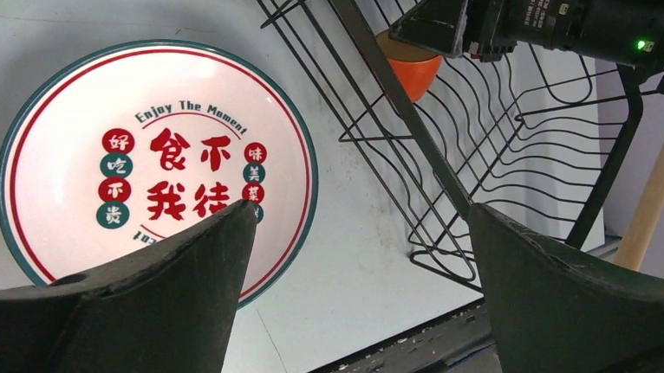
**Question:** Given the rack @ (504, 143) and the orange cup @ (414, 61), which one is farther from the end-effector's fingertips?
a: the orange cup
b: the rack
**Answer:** b

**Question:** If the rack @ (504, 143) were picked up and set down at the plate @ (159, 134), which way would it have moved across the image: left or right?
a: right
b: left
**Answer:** b

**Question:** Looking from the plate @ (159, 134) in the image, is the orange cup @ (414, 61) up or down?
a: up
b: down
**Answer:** a

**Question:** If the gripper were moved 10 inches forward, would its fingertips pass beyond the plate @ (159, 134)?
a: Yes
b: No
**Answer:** a

